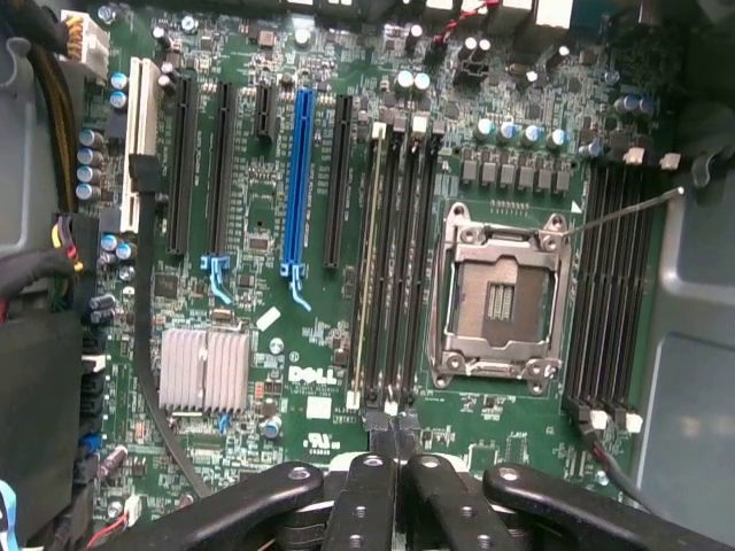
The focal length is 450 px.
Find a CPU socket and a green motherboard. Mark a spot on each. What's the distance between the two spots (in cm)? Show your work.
CPU socket: pixel (498, 307), depth ≈ 25.2 cm
Green motherboard: pixel (302, 412), depth ≈ 25.2 cm
Offset in the image plane ≈ 12.4 cm
Depth offset = 25.2 - 25.2 = 0.0 cm
Total distance = √(offset in the image plane² + depth offset²) = √(12.4² + 0.0²) = 12.4 cm
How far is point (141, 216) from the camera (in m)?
0.22
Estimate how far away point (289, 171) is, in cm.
23.6
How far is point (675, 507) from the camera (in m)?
0.23
